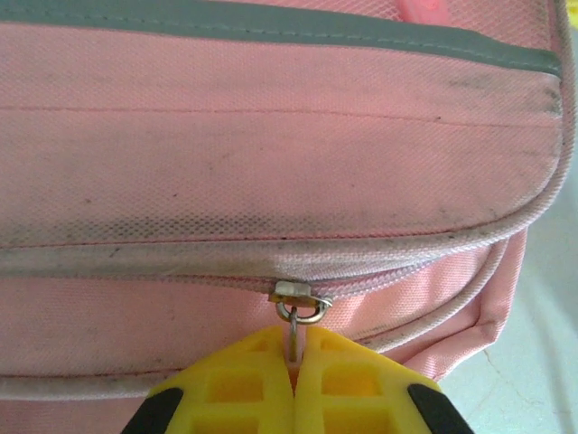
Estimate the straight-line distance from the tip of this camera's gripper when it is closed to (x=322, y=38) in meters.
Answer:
0.082

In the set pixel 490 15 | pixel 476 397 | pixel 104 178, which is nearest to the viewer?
pixel 104 178

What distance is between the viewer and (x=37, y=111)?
7.8 cm

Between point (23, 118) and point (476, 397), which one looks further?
point (476, 397)

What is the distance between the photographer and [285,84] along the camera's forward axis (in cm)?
8.8

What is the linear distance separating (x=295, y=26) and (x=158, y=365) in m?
0.094

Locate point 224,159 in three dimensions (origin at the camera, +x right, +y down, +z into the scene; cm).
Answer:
(-1.5, -1.2, 7.9)

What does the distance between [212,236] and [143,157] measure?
0.94 inches

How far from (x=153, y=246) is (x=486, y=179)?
80 millimetres

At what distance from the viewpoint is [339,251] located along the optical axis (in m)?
0.073

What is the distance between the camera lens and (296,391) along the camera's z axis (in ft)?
0.207

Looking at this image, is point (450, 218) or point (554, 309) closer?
point (450, 218)

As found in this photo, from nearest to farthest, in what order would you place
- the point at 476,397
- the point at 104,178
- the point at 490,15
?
the point at 104,178, the point at 490,15, the point at 476,397

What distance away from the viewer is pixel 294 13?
0.093 metres

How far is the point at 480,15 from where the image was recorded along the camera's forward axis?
0.105 m

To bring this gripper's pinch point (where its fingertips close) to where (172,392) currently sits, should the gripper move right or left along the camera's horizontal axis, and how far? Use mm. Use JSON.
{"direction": "left", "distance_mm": 23}

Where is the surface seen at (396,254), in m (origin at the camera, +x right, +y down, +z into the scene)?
(0.023, 0.008, 0.076)

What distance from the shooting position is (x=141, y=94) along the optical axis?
3.20 inches

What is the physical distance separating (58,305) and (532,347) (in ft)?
1.019

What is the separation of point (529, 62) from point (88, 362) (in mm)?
144

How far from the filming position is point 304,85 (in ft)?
0.292

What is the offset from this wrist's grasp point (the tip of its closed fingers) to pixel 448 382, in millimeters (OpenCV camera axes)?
(102, 75, 138)

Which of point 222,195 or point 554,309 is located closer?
point 222,195

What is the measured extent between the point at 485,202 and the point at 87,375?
105 mm

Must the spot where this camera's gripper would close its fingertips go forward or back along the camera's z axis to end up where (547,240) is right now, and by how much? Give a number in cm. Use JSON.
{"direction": "forward", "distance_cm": 19.3}

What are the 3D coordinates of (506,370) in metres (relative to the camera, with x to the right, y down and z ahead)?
(0.156, 0.112, 0.253)

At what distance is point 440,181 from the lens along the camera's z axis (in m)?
0.087
